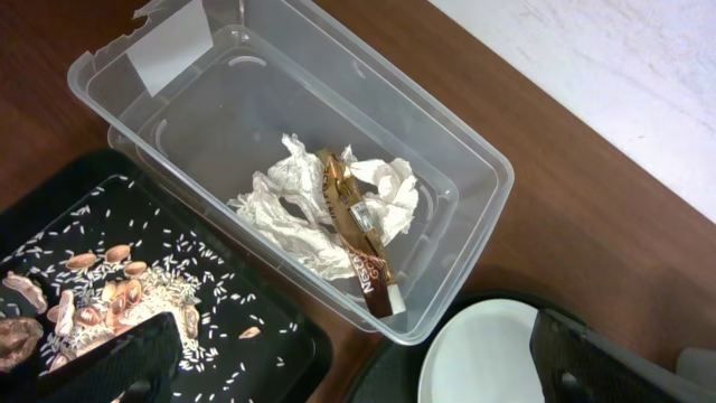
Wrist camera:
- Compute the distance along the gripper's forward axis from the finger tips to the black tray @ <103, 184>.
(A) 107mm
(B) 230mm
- B
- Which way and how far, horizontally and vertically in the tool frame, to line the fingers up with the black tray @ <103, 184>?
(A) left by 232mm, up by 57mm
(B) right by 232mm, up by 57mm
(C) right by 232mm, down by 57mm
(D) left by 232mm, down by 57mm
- D
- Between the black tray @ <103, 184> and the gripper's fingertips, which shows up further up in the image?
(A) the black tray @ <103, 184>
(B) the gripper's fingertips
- A
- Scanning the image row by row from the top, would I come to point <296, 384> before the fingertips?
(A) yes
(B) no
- B
